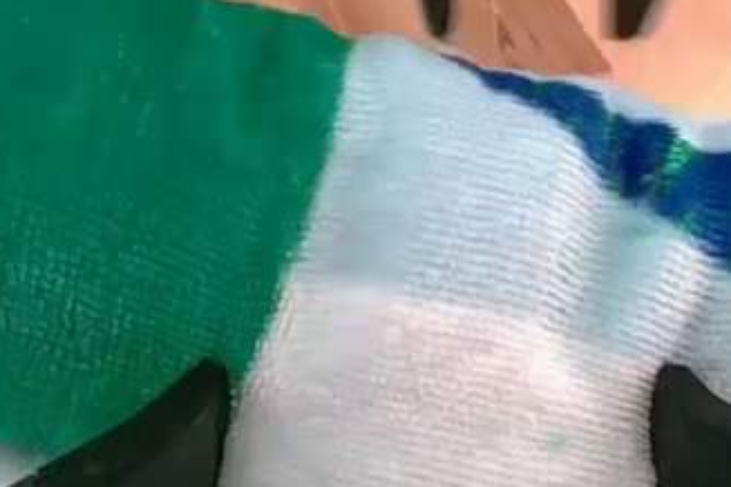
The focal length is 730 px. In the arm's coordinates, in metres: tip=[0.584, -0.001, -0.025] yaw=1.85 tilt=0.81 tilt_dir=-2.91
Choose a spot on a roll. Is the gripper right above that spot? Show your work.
Roll: at (434, 380)
Where the gripper would land: (441, 423)
Offset right in the picture ~ -0.002 m
Offset up in the picture ~ 0.005 m
Picture right, in the arm's axes = (cos(yaw), sin(yaw)) = (cos(1.85), sin(1.85)) = (-0.276, 0.961)
Picture up, in the arm's axes = (-sin(yaw), cos(yaw)) = (-0.961, -0.276)
Move = offset right * picture right + offset up * picture up = -0.002 * (-0.276, 0.961) + 0.005 * (-0.961, -0.276) = (-0.004, -0.003) m
Target = tip + move = (0.584, -0.001) + (-0.004, -0.003) = (0.580, -0.004) m
Length of the move = sqrt((-0.004)**2 + (-0.003)**2) = 0.005 m
Lined up (within 0.02 m)? 0.005 < 0.02, so yes
